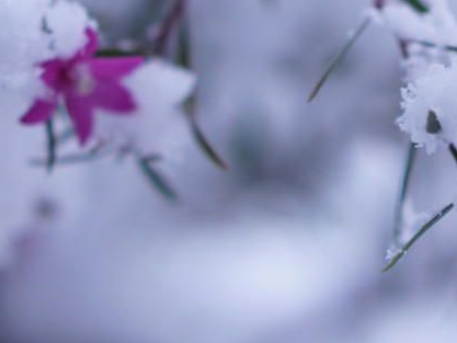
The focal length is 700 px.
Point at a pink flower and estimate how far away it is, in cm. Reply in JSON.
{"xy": [84, 87], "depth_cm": 9.1}
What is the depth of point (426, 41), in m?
0.087
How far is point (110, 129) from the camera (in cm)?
9.9
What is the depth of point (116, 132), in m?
0.099
